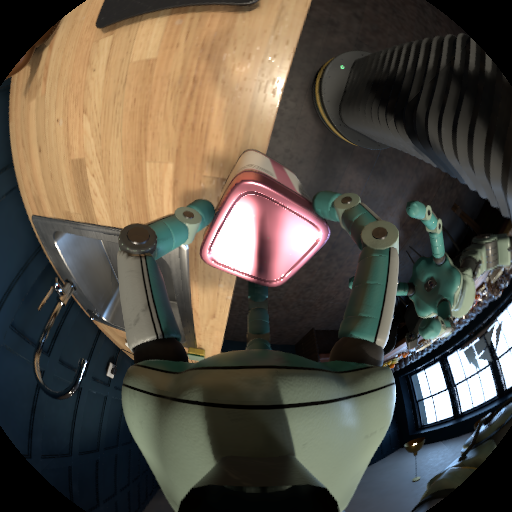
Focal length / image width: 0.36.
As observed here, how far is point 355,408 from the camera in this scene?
0.026 m

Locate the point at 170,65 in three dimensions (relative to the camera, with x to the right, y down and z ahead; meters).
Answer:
(-0.098, -0.218, 0.113)

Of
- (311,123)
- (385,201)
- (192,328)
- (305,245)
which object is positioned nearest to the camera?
(305,245)

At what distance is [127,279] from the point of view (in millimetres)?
55

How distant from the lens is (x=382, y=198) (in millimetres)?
1132

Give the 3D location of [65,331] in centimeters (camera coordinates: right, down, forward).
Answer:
(-72.3, 28.7, 38.9)

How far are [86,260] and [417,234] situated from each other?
2.343 meters

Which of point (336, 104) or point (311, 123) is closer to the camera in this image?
point (336, 104)

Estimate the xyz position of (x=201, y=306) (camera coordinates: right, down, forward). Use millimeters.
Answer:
(-129, 120, 415)

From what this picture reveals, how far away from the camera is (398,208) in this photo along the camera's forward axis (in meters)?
1.173

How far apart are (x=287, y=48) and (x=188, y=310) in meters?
0.520

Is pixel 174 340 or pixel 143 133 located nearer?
pixel 174 340

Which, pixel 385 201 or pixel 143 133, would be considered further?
pixel 385 201

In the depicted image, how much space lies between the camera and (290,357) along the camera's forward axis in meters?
0.032

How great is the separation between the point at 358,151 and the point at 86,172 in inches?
51.31

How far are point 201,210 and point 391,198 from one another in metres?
1.548

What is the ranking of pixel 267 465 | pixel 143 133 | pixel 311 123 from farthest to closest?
pixel 311 123 → pixel 143 133 → pixel 267 465

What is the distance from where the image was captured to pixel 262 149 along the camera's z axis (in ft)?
0.639

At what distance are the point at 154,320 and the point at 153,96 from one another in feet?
0.808

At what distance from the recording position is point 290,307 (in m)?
2.058

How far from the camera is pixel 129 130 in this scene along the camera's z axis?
6.38 inches

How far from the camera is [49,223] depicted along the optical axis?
0.778 feet

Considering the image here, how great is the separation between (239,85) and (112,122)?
0.575ft
